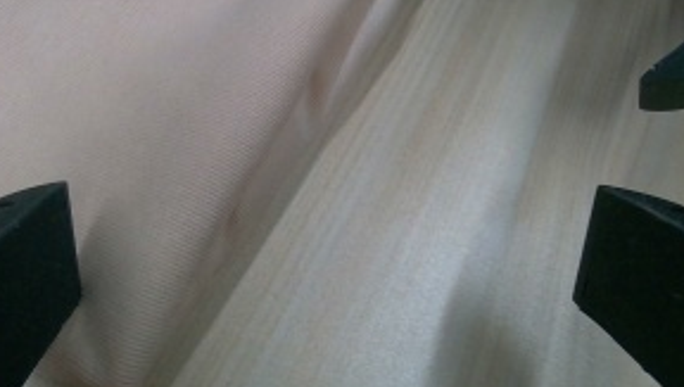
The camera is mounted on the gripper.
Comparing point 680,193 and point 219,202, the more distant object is point 680,193.
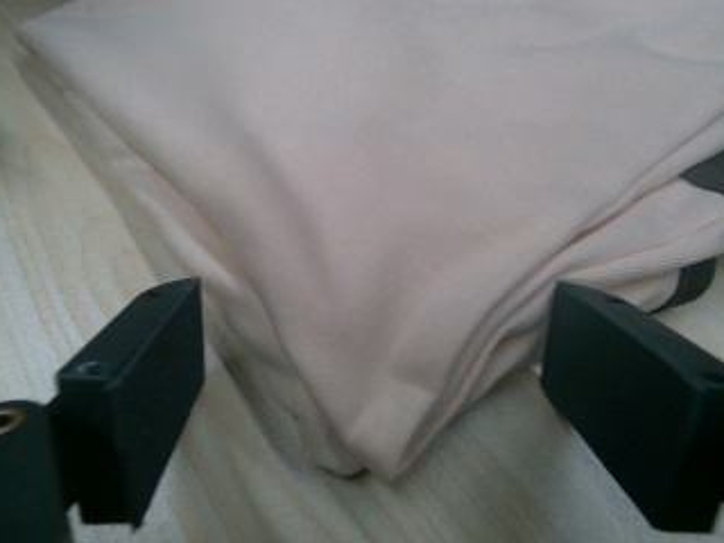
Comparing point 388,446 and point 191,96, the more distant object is point 191,96.
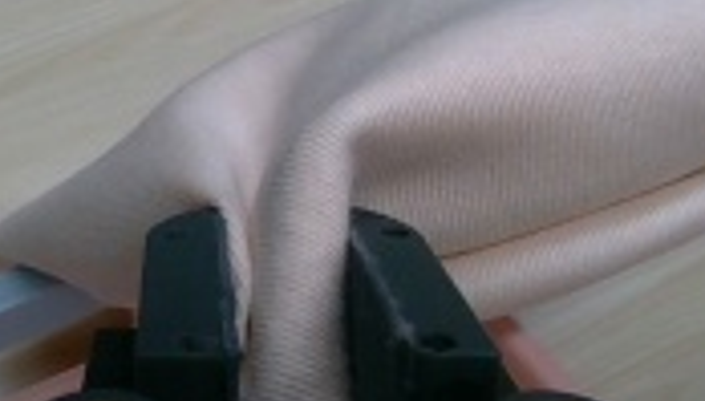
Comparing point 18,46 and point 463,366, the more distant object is point 18,46.
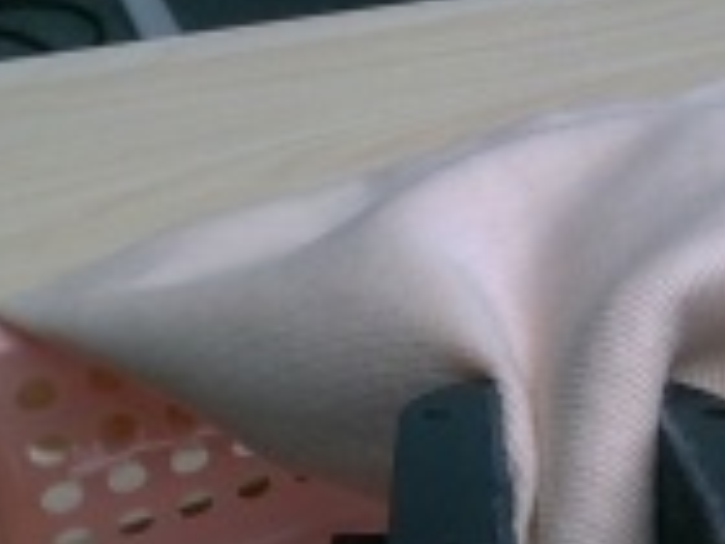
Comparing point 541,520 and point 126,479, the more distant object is point 126,479.
